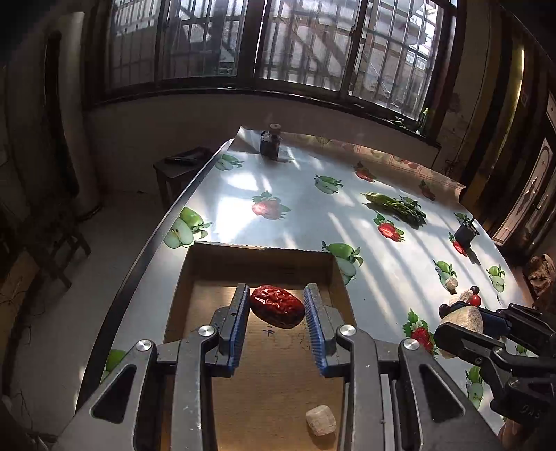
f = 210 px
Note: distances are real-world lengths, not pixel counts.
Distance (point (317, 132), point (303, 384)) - 122.9 cm
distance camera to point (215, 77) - 104.4 cm
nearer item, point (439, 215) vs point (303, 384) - point (303, 384)
